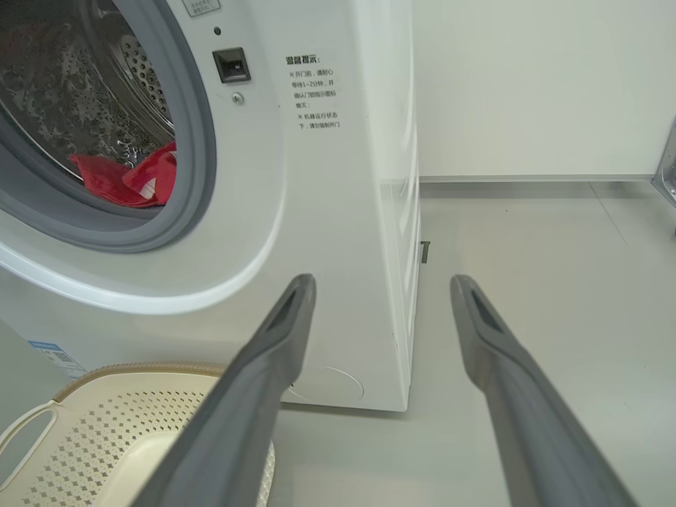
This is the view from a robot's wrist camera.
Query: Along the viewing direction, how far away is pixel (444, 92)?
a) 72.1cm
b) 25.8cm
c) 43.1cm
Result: a) 72.1cm
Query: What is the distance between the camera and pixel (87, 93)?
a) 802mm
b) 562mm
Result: b) 562mm
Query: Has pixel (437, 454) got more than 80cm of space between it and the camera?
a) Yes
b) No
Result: b) No
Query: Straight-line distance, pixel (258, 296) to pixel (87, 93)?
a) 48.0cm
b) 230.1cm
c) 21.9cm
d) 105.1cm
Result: a) 48.0cm
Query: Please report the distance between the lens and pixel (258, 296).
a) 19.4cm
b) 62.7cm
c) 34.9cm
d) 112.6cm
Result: c) 34.9cm
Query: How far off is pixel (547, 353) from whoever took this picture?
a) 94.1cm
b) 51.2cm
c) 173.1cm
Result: b) 51.2cm
